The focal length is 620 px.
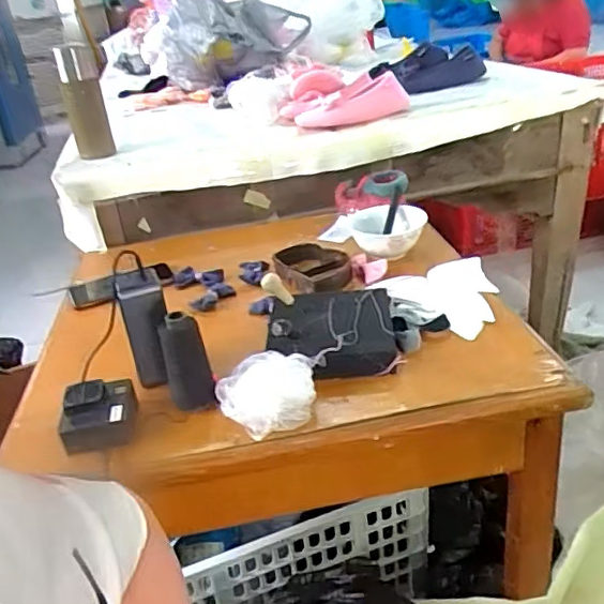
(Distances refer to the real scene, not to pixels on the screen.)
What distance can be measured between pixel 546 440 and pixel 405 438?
0.180m

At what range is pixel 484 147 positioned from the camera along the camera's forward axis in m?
1.219

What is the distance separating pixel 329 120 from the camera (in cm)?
117.3

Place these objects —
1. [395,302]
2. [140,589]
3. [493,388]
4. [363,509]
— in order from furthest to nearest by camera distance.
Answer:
[363,509], [395,302], [493,388], [140,589]

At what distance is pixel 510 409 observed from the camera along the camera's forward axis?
64.0 centimetres

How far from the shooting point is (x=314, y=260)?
978 millimetres

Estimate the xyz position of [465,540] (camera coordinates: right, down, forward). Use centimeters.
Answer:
(27.6, 40.2, 103.8)

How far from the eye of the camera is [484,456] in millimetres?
680

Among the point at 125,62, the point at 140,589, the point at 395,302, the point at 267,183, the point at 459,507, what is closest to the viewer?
the point at 140,589

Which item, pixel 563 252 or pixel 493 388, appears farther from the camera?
pixel 563 252

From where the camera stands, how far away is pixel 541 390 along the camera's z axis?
2.131 ft

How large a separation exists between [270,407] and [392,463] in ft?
0.476

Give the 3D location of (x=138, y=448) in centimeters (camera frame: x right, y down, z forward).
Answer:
(-16.9, 15.1, 63.6)

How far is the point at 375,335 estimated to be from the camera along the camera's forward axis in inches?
31.02

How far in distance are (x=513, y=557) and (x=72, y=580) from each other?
65.3 centimetres

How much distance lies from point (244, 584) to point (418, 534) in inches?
11.90

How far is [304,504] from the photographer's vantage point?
0.680 m

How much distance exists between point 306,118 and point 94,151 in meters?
0.449

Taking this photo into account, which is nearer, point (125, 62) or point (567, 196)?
point (567, 196)

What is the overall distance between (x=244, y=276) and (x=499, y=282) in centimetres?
131.0

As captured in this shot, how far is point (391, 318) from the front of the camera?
795mm

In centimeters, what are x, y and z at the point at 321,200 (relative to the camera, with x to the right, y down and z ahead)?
(4.0, -20.2, 122.9)

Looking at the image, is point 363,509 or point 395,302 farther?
point 363,509
